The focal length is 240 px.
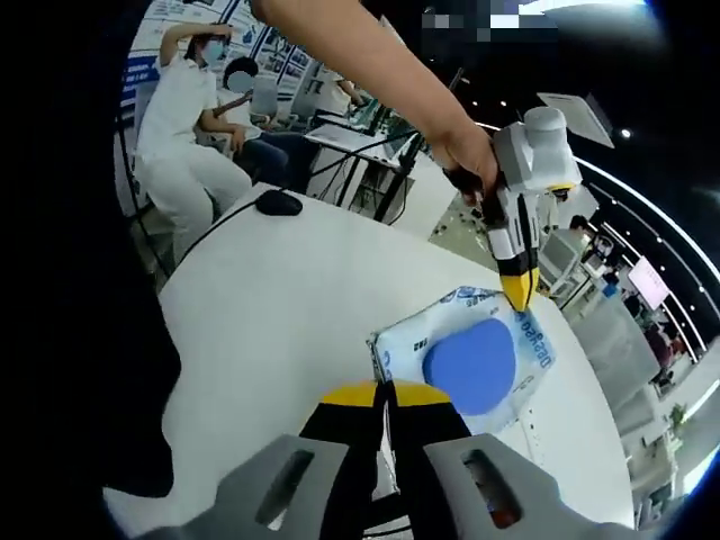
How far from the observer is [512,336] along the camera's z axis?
21.7 centimetres

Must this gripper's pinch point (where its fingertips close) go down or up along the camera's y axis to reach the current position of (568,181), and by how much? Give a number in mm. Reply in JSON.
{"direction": "up", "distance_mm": 131}

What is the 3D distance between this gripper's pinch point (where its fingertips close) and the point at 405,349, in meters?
0.03

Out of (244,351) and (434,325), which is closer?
(434,325)

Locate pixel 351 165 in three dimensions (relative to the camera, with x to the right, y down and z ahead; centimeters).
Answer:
(-21.4, -87.5, 176.4)

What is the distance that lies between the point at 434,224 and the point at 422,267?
1.75 m

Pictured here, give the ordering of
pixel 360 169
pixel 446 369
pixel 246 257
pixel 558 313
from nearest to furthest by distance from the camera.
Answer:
pixel 446 369 → pixel 246 257 → pixel 558 313 → pixel 360 169

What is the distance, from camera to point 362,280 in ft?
1.37

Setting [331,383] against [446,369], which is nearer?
[446,369]

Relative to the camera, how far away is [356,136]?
735 millimetres

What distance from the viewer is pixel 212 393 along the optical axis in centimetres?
17.7

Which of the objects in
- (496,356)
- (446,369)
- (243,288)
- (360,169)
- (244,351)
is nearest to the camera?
(446,369)

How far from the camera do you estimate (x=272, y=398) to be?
0.21 metres

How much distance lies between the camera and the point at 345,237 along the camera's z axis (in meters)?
0.50

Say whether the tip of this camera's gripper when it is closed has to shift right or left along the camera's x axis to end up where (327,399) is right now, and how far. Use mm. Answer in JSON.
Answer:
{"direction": "left", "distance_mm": 33}

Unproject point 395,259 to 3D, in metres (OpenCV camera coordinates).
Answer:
(0.038, -0.034, 0.521)

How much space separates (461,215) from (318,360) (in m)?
4.38

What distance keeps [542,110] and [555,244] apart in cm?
251.6

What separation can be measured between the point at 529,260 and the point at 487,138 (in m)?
0.12

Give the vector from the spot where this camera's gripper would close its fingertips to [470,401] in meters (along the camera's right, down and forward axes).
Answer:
(0.063, 0.046, 0.035)

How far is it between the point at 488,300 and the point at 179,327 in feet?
1.11

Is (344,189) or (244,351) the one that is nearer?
(244,351)

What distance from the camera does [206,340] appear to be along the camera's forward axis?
0.701 feet

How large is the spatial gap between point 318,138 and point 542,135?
22.17 inches

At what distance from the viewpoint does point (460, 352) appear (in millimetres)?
171

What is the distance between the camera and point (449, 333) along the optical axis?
175 millimetres

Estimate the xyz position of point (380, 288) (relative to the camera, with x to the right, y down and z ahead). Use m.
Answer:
(0.005, 0.024, 0.424)
